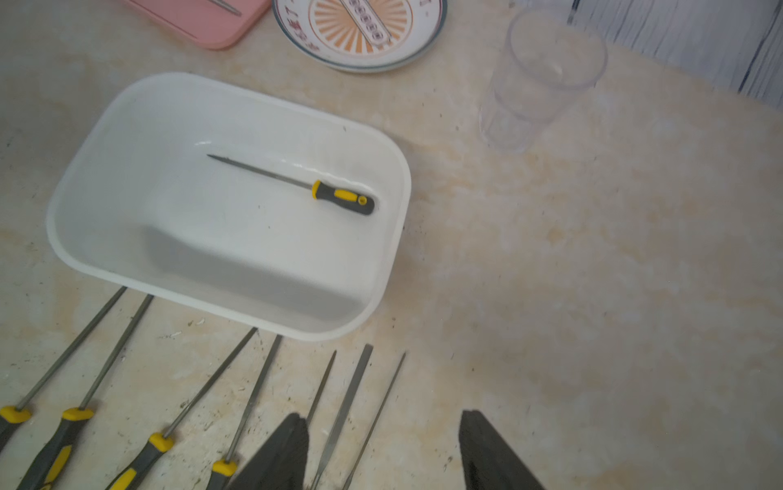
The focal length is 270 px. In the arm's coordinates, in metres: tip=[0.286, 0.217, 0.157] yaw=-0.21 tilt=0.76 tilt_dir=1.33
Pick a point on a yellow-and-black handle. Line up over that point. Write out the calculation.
Yellow-and-black handle: at (159, 444)
Going straight down, the gripper lands at: (381, 371)
Error right in the picture ≈ -0.167 m
Error up in the picture ≈ -0.049 m
Picture right, in the arm's axes = (cos(yaw), sin(yaw)) = (cos(-0.21), sin(-0.21)) = (0.978, -0.208)
Picture up, in the arm's axes = (-sin(yaw), cos(yaw)) = (0.208, 0.978)
Move = error right × picture right + error up × picture up = -0.167 × (0.978, -0.208) + (-0.049) × (0.208, 0.978) = (-0.174, -0.013) m
New position = tip + move = (0.286, 0.217) + (-0.174, -0.013) = (0.112, 0.204) m
Distance to move = √((-0.174)² + (-0.013)²) = 0.174 m
Lined up to begin with (within 0.02 m)? 0.174 ≥ 0.02, so no
